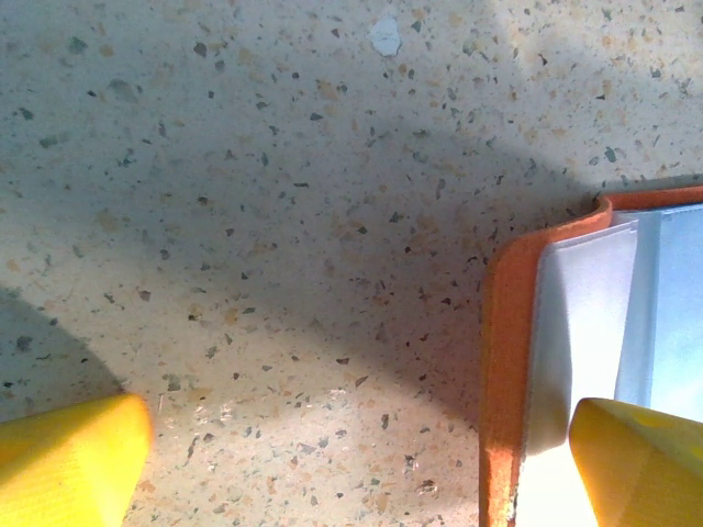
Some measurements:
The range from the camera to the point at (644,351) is 126 mm.
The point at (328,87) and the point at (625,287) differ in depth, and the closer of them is the point at (328,87).
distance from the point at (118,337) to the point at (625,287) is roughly 130 mm
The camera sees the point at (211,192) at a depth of 90 mm.
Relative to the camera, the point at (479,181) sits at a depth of 109 mm.
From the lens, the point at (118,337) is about 90 mm away.
